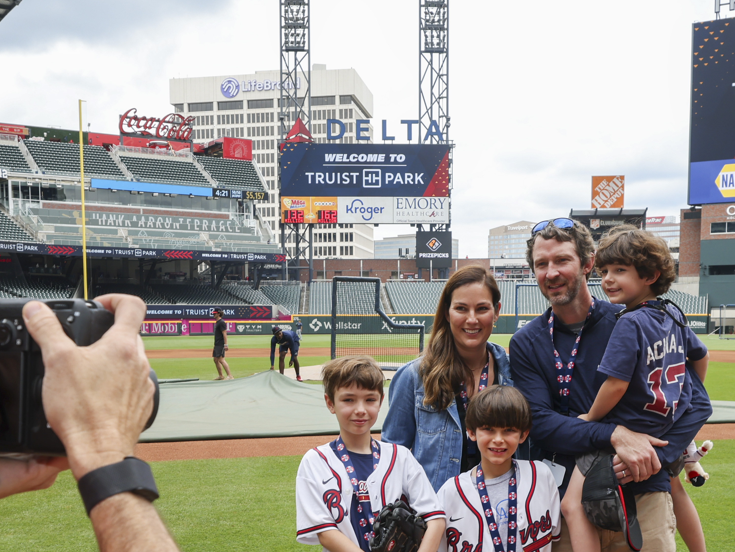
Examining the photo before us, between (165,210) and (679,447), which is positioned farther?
(165,210)

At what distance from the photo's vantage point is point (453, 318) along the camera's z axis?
10.9 ft

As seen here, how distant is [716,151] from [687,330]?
4970cm

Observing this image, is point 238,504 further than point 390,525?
Yes

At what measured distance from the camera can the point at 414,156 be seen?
49448 millimetres

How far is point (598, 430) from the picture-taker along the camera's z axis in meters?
3.05

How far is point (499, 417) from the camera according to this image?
9.76 feet

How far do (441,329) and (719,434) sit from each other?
8883 millimetres

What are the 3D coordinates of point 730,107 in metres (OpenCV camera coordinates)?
(22.08, -10.03, 48.72)

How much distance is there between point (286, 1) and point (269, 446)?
5623 cm

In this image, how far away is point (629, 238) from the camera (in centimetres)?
359

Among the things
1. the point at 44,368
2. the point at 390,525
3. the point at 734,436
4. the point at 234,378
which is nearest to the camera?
the point at 44,368

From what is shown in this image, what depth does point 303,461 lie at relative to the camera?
3082 millimetres

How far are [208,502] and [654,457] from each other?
5.49 meters

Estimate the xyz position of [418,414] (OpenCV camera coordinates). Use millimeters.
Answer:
(226, 601, 3413)

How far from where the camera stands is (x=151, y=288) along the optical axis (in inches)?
2010

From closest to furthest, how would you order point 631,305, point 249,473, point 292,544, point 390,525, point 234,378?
1. point 390,525
2. point 631,305
3. point 292,544
4. point 249,473
5. point 234,378

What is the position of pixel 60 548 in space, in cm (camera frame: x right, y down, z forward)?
(-233, 211, 621)

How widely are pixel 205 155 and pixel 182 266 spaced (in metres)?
12.2

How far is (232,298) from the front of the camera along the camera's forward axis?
5189cm

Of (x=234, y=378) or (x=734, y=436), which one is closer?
(x=734, y=436)

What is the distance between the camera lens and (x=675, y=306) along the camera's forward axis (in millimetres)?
3637

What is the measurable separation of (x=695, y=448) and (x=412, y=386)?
12.2ft
